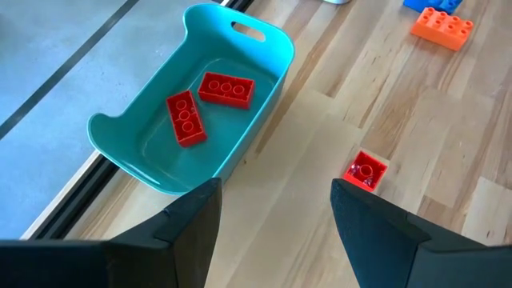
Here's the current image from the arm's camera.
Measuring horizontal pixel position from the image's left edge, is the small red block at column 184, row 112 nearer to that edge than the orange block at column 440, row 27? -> Yes.
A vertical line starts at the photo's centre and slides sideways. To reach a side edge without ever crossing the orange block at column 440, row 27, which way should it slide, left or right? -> Left.
